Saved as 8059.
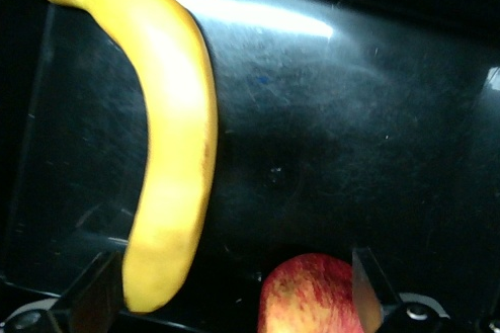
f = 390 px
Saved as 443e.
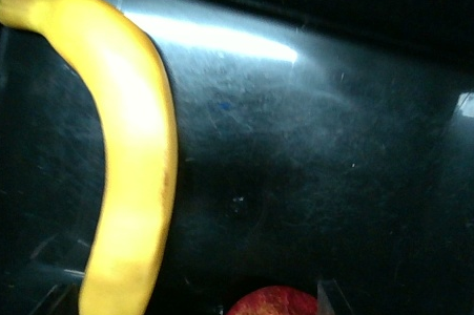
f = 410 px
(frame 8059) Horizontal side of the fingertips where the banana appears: left
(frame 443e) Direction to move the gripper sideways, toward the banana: left.
